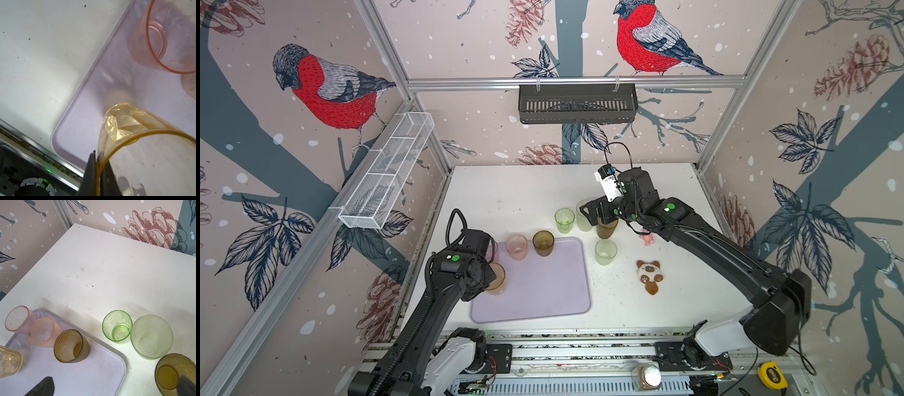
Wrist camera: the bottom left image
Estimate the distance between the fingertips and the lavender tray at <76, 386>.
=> 11.5in
